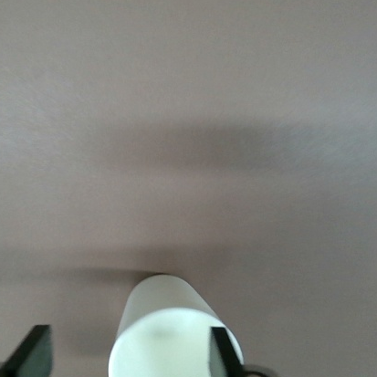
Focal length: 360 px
The left-right offset of the cup at (167, 301) with respect to the end effector is 2 cm to the right.
The approach-axis offset between the TCP and the cup at (167, 301) is 5 cm.
